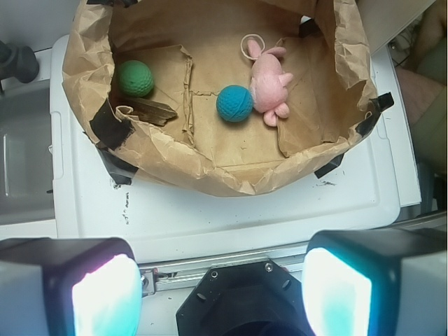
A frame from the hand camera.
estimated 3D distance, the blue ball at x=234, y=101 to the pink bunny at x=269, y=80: 45 millimeters.
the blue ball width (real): 39 millimeters.
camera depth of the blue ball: 243 millimeters.
